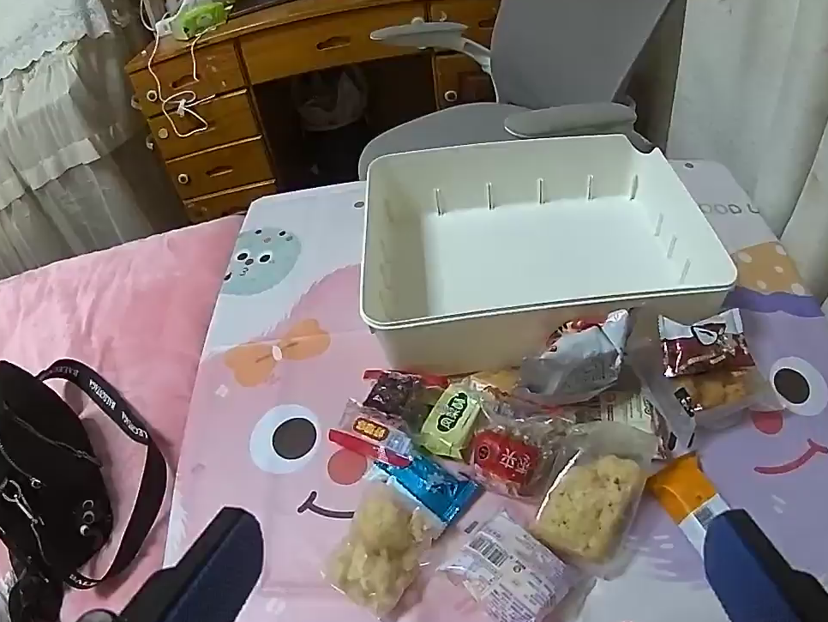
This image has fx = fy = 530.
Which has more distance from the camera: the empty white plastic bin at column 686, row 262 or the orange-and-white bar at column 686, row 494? The empty white plastic bin is the more distant one.
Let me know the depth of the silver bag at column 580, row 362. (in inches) Roughly 14.4in from the viewpoint.
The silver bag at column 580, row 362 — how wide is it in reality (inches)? 3.2in wide.
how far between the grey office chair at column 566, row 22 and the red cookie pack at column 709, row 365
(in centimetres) 81.0cm
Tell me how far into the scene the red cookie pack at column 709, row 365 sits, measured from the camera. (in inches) The red cookie pack at column 709, row 365 sits about 15.7in away.
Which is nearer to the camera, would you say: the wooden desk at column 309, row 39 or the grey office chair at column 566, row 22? The grey office chair, by the look of it.
